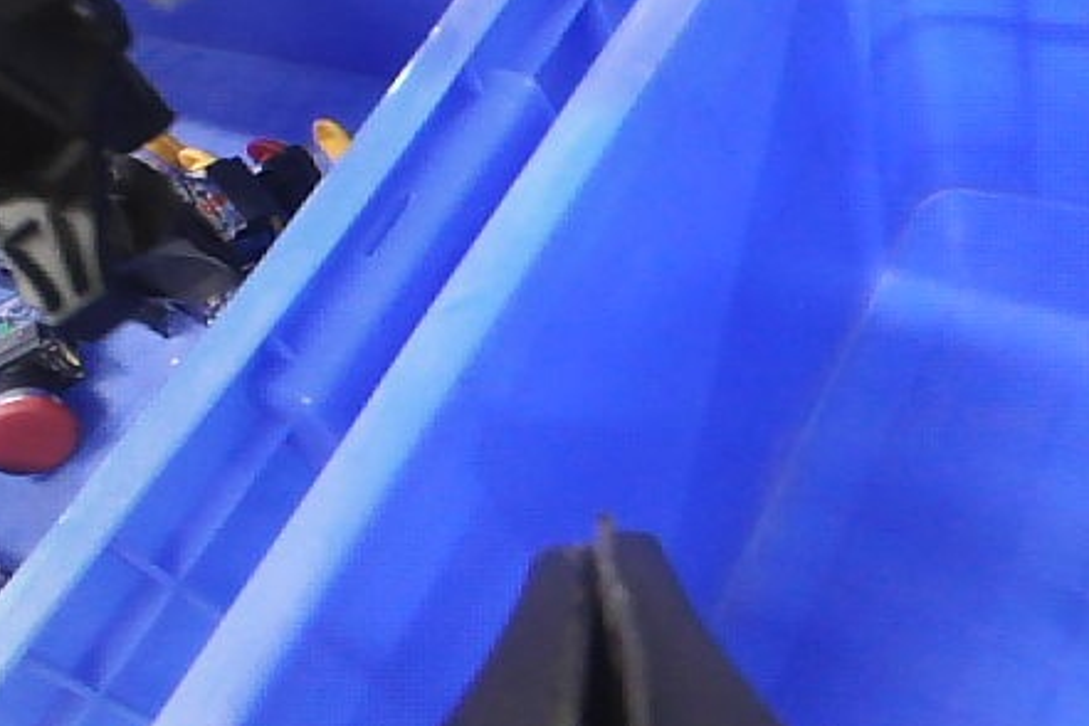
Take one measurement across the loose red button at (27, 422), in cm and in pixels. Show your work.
True size ≈ 3.2 cm
Edges: (27, 388), (27, 475)
Size in pixels = 475 − 388 = 87 px
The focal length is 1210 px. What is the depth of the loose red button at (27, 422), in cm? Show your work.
Distance = focal length × true size / size in pixels = 1210 × 3.2 / 87 = 44.5 cm
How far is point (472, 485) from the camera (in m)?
0.237
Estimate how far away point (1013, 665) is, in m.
0.307
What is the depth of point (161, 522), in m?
0.251
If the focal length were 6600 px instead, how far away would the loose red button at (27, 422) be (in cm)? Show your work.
Distance = focal length × true size / size in pixels = 6600 × 3.2 / 87 = 242.8 cm
